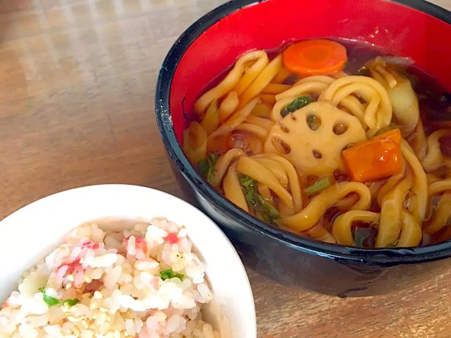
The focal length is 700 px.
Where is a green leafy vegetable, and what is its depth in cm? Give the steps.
Pixel: (258, 201)
Endpoints: (239, 175), (276, 225)
Size in pixels = sqrt((276 - 239)^2 + (225 - 175)^2) = 62 px
Real size: about 3.4 cm
Depth = focal length * real size / size in pixels = 700 * 3.4 / 62 = 38.4 cm
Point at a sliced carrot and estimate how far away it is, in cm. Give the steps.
Pixel: (314, 57)
Endpoints: (282, 58), (346, 56)
Size in pixels = sqrt((346 - 282)^2 + (58 - 56)^2) = 64 px
Real size: about 4.0 cm
Depth = focal length * real size / size in pixels = 700 * 4.0 / 64 = 43.8 cm
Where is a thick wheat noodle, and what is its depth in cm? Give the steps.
Pixel: (327, 203)
Endpoints: (284, 224), (366, 186)
Size in pixels = sqrt((366 - 284)^2 + (224 - 186)^2) = 90 px
Real size: about 4.8 cm
Depth = focal length * real size / size in pixels = 700 * 4.8 / 90 = 37.3 cm
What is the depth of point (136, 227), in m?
0.358
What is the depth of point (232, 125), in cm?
40.9
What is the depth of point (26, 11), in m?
0.528
